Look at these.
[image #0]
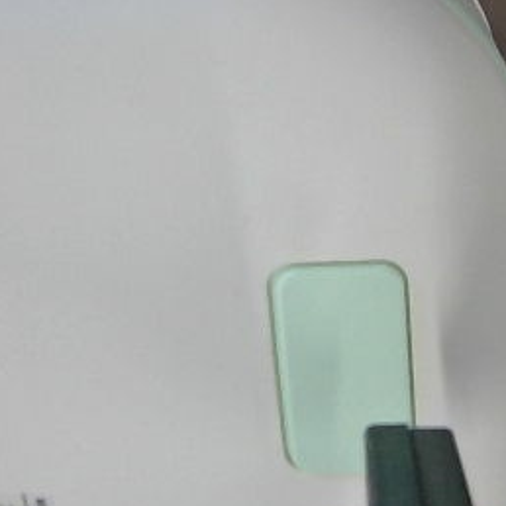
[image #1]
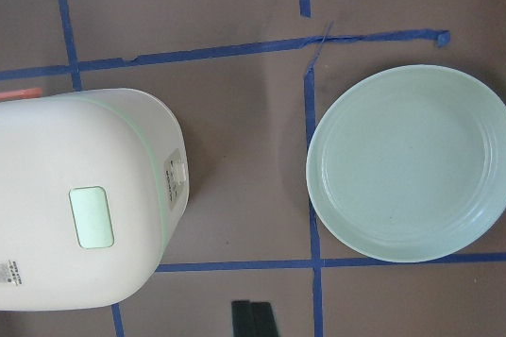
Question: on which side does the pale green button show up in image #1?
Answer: left

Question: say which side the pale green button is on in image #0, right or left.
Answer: right

